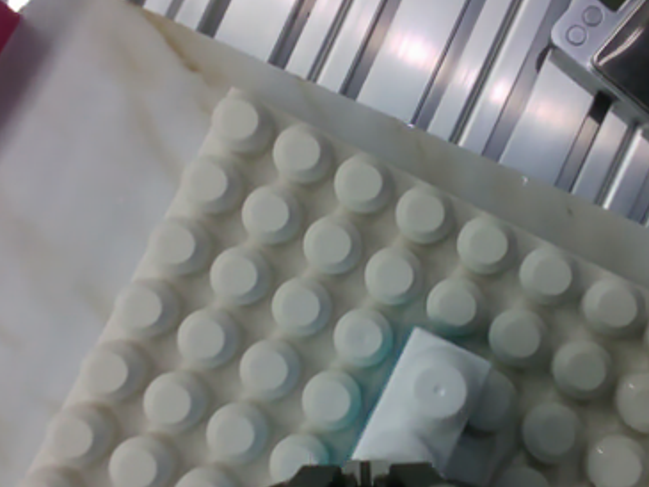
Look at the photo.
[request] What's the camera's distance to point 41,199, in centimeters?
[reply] 41.5 centimeters
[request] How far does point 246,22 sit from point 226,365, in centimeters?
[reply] 17.6 centimeters
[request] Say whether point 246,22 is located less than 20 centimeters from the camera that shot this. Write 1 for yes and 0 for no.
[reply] 0
